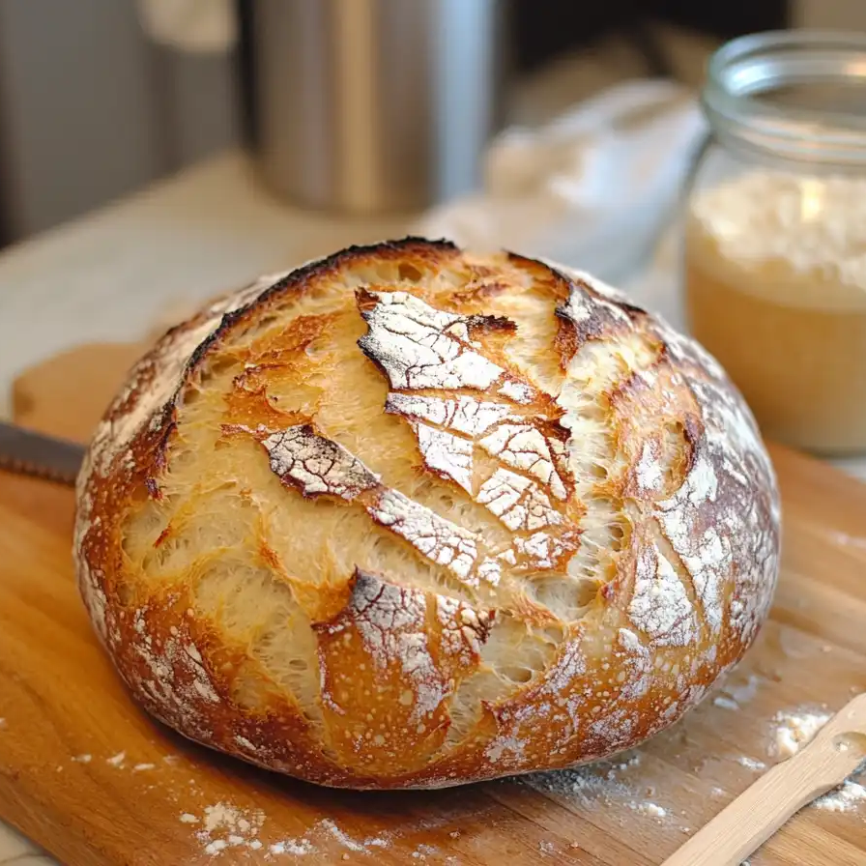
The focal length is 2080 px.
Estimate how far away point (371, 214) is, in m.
1.013
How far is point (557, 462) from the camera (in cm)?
65.7
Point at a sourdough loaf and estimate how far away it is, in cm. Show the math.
Location: (422, 518)
Endpoints: (79, 529), (776, 513)
Size in pixels = sqrt((776 - 79)^2 + (529 - 513)^2) = 697 px
Physical size ≈ 22.0 cm
Distance from the camera = focal length * physical size / size in pixels = 2080 * 22.0 / 697 = 65.7 cm
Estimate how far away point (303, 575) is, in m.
0.646
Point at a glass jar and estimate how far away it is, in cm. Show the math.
Location: (840, 233)
Endpoints: (832, 34), (851, 450)
Size in pixels = sqrt((851 - 832)^2 + (450 - 34)^2) = 416 px
Physical size ≈ 16.0 cm
Distance from the camera = focal length * physical size / size in pixels = 2080 * 16.0 / 416 = 80.0 cm
